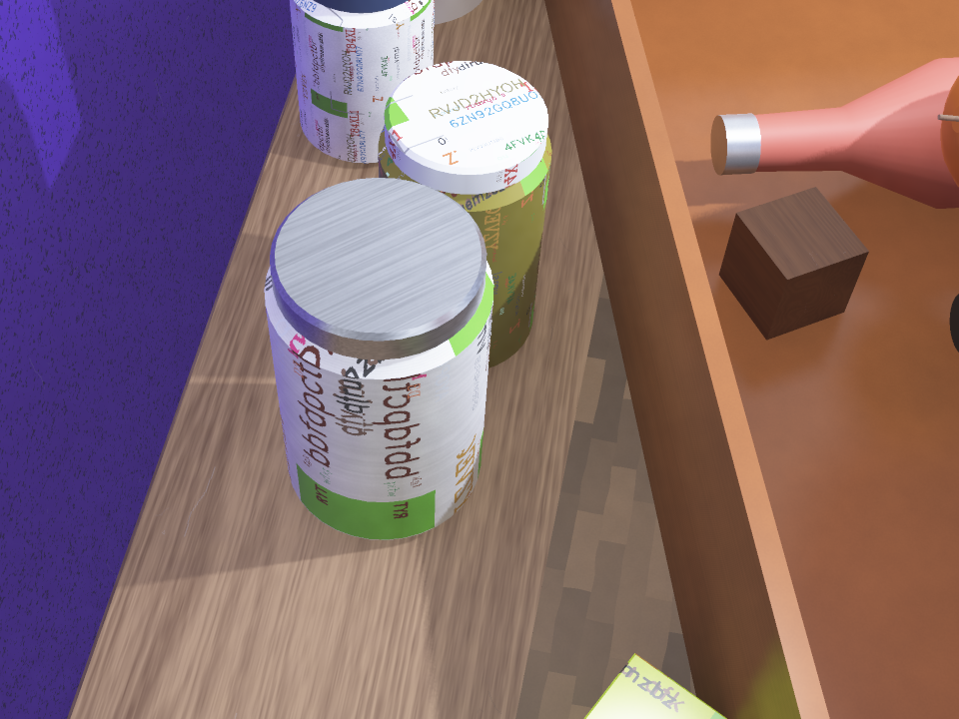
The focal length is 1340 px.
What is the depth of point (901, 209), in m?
0.707
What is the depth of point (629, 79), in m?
0.589
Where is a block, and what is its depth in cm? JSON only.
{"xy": [792, 262], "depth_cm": 62.1}
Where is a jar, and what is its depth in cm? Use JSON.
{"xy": [381, 354], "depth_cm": 47.3}
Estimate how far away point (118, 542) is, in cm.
124.9
